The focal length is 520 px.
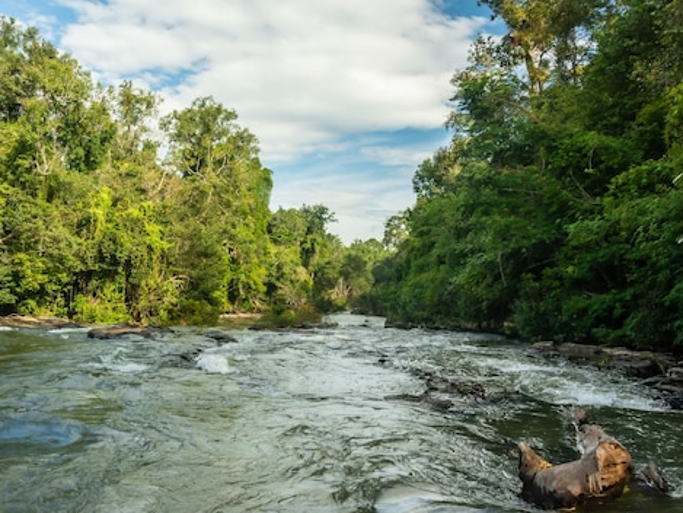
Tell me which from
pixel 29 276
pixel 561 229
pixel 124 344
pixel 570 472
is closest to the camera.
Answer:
pixel 570 472

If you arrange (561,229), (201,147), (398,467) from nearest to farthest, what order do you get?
(398,467) → (561,229) → (201,147)

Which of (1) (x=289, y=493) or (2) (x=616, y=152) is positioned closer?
(1) (x=289, y=493)

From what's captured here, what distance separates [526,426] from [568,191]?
14039mm

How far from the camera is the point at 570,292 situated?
18.6 metres

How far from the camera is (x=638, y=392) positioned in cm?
896

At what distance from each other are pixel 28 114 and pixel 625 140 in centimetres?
2927

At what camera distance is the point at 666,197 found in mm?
11743

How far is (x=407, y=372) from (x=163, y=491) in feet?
25.8

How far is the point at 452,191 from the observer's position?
4149 cm

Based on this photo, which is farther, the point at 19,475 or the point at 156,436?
the point at 156,436

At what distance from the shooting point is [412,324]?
115ft

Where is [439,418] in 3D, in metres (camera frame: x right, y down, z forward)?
(1.23, 2.07, 6.75)

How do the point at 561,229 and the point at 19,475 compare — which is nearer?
the point at 19,475

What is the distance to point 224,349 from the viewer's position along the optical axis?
1478 centimetres

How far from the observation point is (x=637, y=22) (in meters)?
16.4

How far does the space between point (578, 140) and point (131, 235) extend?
70.8 ft

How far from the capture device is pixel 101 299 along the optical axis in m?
26.9

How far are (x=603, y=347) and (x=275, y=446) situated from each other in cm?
1279

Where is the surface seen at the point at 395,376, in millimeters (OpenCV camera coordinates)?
(1069, 2436, 10671)

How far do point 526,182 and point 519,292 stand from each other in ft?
15.8

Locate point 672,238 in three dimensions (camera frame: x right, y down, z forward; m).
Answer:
(6.95, -0.38, 11.60)

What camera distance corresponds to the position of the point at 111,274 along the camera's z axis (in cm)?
2708
